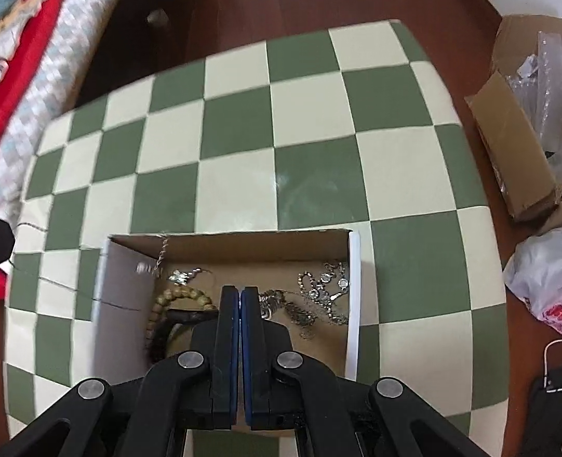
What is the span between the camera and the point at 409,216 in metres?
0.24

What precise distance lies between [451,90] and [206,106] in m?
0.75

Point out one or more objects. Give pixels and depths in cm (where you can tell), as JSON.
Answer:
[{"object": "bead bracelet", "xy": [171, 295]}, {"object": "thin chain", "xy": [58, 284]}, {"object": "checkered counter", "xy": [293, 131], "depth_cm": 28.9}, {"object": "box", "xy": [230, 255], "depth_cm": 23.8}]

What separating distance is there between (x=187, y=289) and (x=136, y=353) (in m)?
0.07

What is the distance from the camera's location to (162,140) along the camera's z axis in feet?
1.06

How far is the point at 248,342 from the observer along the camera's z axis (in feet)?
0.30

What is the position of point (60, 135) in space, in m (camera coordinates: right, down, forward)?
(-0.326, -0.137, 0.381)

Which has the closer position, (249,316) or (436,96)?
(249,316)

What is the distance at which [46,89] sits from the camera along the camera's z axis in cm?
46.0

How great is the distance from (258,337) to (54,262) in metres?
0.34

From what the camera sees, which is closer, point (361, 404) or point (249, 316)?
point (361, 404)

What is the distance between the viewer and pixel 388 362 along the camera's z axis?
0.705ft

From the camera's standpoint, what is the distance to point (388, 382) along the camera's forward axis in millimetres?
71

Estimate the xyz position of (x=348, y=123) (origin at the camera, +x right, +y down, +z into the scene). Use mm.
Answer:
(64, -94, 278)

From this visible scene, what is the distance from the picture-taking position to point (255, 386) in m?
0.07

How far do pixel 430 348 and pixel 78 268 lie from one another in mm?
350

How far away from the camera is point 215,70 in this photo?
33.7 centimetres
